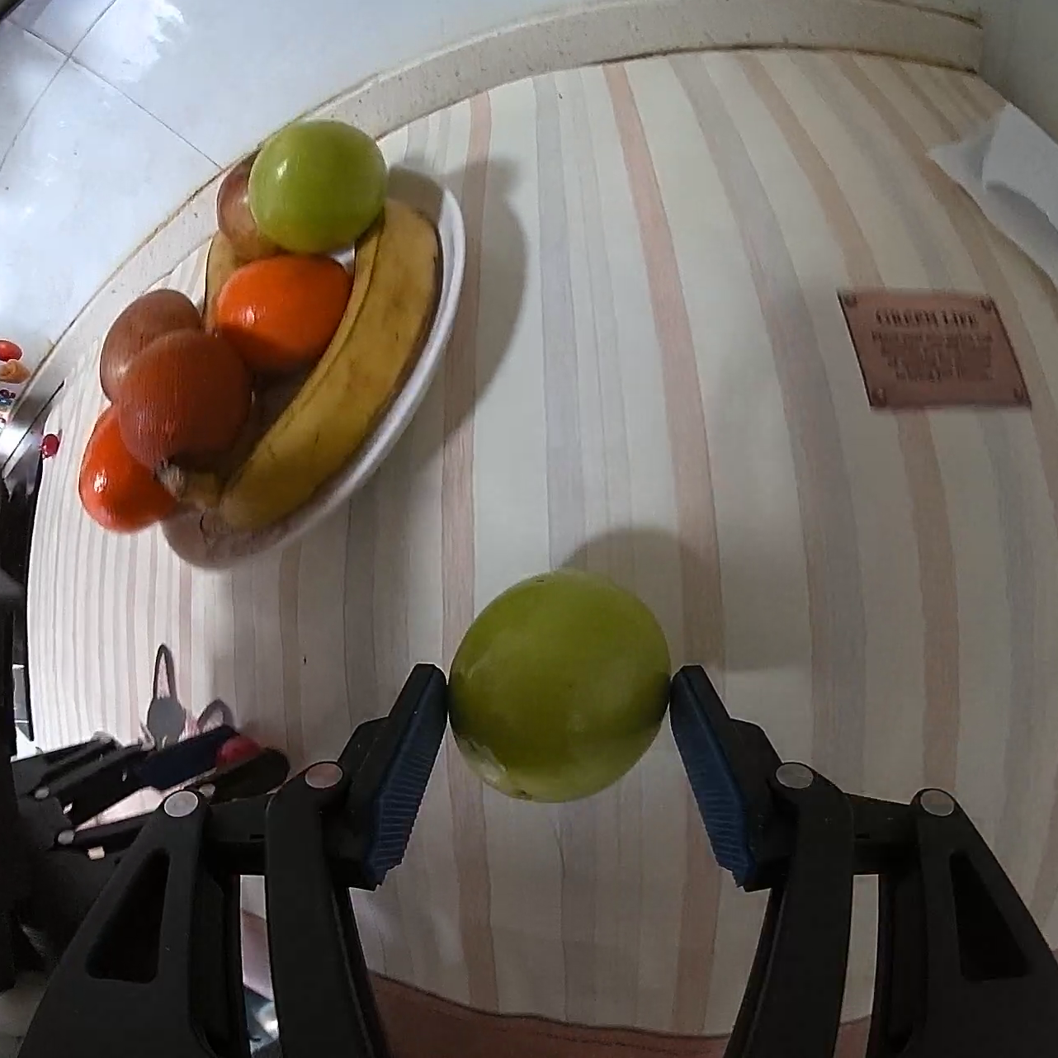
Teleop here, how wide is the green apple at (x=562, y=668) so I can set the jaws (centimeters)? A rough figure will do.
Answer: 5 centimeters
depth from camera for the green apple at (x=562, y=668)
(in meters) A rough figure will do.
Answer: 0.10 meters
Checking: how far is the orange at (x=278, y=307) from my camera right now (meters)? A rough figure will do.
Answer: 0.15 meters
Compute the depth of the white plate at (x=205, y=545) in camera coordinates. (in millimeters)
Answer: 188 millimeters
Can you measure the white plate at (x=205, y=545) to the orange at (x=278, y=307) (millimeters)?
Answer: 108 millimeters
